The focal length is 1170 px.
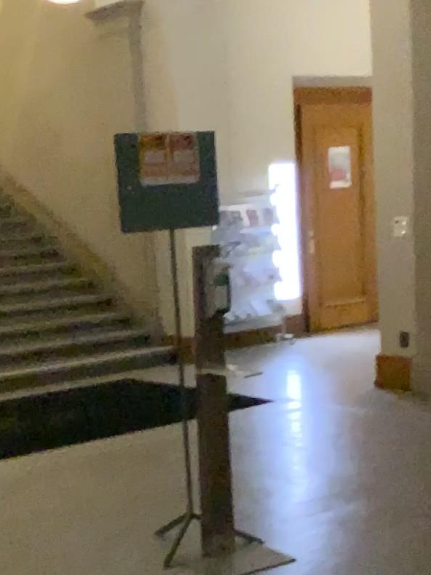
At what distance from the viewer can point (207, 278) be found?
16.0ft

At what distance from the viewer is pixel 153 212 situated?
4.84 metres

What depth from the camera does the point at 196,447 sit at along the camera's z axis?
16.1ft

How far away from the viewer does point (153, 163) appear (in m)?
4.84
